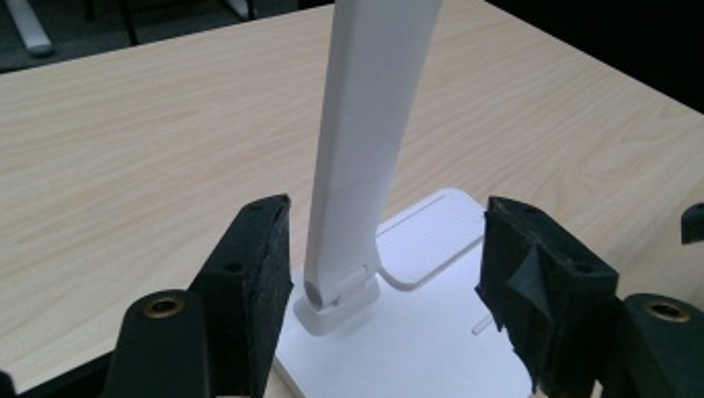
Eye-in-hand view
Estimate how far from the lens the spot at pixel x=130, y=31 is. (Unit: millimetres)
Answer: 1278 mm
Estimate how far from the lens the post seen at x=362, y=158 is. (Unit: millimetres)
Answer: 160 mm
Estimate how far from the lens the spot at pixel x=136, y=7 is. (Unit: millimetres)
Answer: 1604 mm
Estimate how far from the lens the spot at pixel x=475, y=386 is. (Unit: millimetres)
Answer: 214 mm
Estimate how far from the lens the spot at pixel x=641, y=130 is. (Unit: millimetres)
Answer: 435 mm
